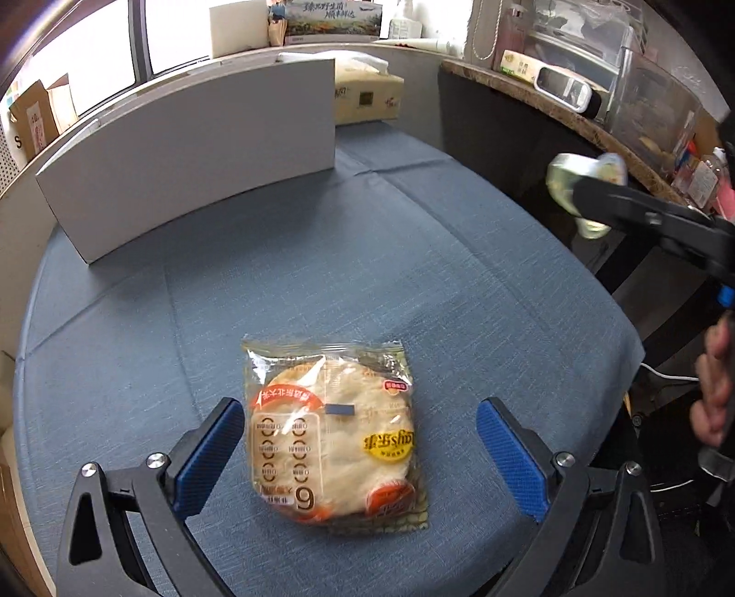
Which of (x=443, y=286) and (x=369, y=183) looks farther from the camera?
(x=369, y=183)

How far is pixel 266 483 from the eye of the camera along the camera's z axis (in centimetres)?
9.8

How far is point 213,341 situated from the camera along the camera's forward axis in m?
0.15

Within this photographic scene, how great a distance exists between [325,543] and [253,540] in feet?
0.12

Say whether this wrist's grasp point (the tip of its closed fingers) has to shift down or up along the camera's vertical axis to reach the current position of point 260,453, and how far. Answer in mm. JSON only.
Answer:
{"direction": "down", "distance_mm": 22}

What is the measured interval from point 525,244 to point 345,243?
0.530 ft

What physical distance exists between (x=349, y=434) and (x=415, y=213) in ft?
0.61

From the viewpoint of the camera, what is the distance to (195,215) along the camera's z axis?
216 mm

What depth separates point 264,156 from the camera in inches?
8.46

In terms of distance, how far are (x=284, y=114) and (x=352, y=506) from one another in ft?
0.91

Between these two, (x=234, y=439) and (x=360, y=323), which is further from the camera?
(x=360, y=323)

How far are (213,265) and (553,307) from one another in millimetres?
259

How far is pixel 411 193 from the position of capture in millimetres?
245

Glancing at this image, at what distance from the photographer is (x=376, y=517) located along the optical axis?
102 millimetres

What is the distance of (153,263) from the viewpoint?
18.3 cm

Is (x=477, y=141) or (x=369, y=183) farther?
(x=477, y=141)

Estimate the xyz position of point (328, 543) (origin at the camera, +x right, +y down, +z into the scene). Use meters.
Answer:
(-0.016, 0.105, 0.100)

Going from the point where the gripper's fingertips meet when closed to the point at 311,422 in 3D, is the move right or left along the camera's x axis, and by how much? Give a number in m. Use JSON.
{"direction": "left", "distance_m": 0.021}

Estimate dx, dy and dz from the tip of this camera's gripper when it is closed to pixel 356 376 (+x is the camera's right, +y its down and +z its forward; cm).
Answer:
(-0.3, -0.8, 0.0)

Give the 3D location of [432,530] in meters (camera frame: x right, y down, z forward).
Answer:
(0.034, 0.103, 0.106)

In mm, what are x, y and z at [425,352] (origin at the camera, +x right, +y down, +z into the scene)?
(36, 19, 158)

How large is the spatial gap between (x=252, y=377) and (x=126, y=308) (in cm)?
13.6

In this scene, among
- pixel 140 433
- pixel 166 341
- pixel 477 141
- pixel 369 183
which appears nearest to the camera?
pixel 140 433

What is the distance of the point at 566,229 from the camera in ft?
2.83

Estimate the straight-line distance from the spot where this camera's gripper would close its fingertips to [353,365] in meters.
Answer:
0.01

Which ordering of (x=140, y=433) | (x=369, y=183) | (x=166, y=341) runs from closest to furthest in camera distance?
(x=140, y=433) → (x=166, y=341) → (x=369, y=183)

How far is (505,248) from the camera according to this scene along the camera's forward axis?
213mm
